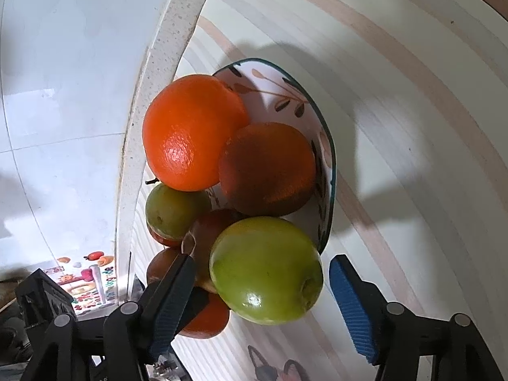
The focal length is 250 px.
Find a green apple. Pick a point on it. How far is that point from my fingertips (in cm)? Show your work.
Where the fingertips would meet: pixel (263, 262), depth ≈ 12.9 cm
Green apple: pixel (266, 270), depth ≈ 10.2 cm
Forward = object depth - fingertip depth = 10.2 - 12.9 = -2.7 cm
Right of the fingertips ≈ 0.1 cm
Down from the fingertips ≈ -0.4 cm
Straight-line distance = sqrt(forward^2 + right^2 + down^2) = sqrt((-2.7)^2 + 0.1^2 + (-0.4)^2) = 2.7 cm
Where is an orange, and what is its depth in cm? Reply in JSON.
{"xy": [192, 119], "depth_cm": 13.7}
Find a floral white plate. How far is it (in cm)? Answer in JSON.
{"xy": [272, 97], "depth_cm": 15.8}
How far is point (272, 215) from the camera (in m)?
0.128
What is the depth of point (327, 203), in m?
0.127
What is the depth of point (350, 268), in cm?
10.0
